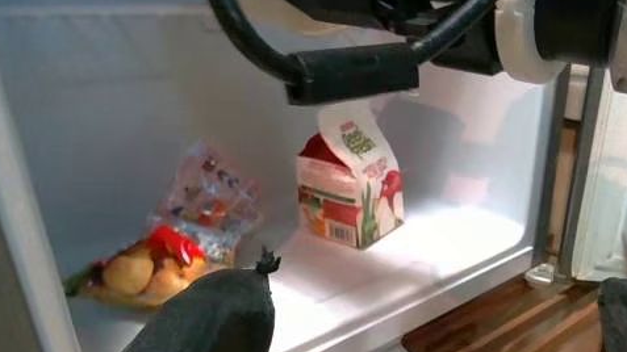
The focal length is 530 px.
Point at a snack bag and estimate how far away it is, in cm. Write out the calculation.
Location: (208, 210)
Opposite edges: (120, 303), (239, 177)
Size in pixels = √((239 - 120)² + (303 - 177)²) = 173 px
Physical size ≈ 12.1 cm
Distance from the camera = focal length · physical size / size in pixels = 530 · 12.1 / 173 = 37.1 cm
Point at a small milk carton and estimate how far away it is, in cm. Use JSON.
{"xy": [348, 171], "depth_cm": 40.8}
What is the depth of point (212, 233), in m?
0.355
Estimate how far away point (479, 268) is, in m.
0.433
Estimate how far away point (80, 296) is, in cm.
31.4
